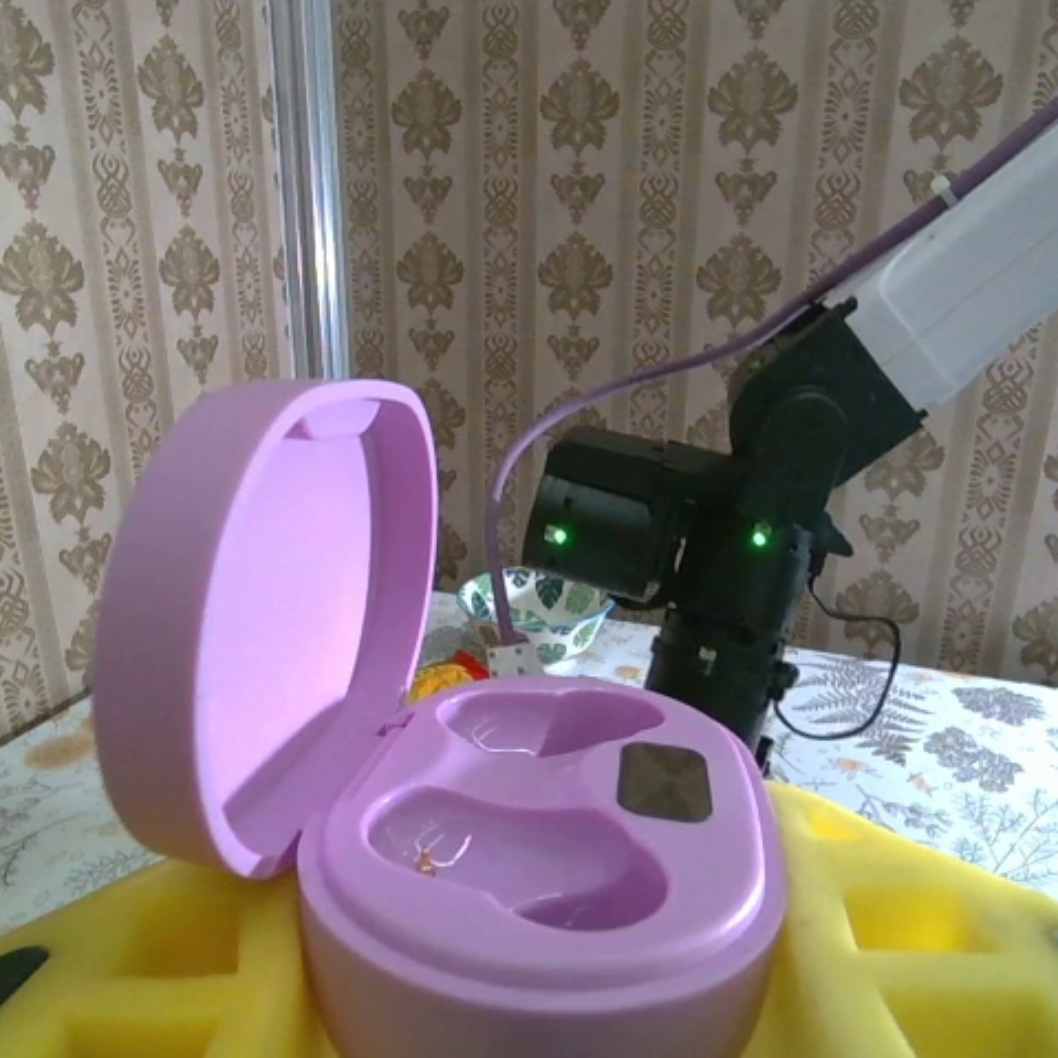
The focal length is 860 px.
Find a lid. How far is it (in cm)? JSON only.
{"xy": [258, 743], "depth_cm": 9.6}
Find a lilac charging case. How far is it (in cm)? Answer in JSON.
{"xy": [538, 860], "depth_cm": 7.7}
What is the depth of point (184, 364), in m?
0.705
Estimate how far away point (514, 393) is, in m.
0.802
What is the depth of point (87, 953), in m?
0.067
